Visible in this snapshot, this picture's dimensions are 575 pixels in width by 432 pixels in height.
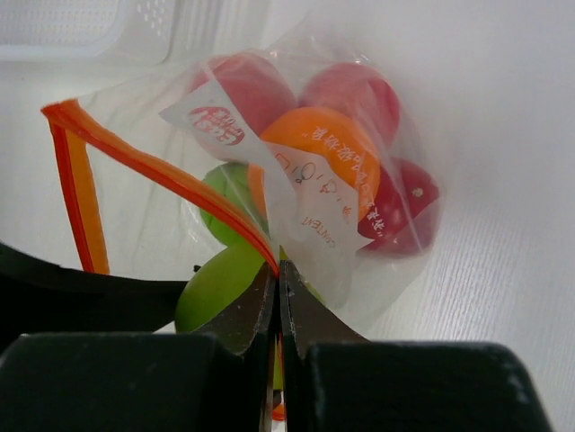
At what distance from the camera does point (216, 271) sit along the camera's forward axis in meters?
0.171

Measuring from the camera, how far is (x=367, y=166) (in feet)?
0.791

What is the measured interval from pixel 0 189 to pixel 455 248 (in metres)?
0.516

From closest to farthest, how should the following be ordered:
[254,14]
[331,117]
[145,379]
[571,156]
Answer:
[145,379], [331,117], [571,156], [254,14]

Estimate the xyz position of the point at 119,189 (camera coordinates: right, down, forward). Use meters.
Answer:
(-0.183, -0.032, 0.380)

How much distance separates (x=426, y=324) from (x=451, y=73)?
0.696 ft

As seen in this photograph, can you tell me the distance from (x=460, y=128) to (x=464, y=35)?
0.252ft

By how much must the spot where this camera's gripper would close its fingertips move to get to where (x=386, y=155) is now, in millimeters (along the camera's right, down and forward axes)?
(87, -74, 147)

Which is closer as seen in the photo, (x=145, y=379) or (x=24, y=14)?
(x=145, y=379)

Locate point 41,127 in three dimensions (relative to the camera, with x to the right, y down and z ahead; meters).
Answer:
(-0.290, -0.108, 0.410)

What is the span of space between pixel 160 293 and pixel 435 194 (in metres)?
0.226

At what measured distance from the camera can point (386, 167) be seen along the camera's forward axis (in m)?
0.292

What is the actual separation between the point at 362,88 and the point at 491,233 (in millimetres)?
161

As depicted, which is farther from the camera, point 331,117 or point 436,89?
point 436,89

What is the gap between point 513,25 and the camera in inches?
10.98

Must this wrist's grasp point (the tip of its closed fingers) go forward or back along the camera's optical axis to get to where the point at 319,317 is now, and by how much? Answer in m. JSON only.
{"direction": "back", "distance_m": 0.062}

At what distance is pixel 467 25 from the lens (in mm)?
288

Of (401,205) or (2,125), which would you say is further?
(2,125)

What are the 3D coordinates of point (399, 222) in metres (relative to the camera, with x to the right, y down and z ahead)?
(0.091, 0.003, 0.285)

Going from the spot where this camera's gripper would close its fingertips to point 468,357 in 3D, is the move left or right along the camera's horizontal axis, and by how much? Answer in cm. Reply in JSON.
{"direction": "right", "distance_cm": 2.1}

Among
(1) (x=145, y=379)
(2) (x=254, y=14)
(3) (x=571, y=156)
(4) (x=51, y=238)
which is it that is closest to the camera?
(1) (x=145, y=379)

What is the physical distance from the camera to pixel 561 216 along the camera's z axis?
0.887 ft

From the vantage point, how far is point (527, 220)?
27.7 centimetres

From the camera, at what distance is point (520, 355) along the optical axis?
0.278 meters

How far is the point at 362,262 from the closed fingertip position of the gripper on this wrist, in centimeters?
16.2

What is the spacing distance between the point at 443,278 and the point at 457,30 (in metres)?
0.207

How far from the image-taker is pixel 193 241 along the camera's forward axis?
371mm
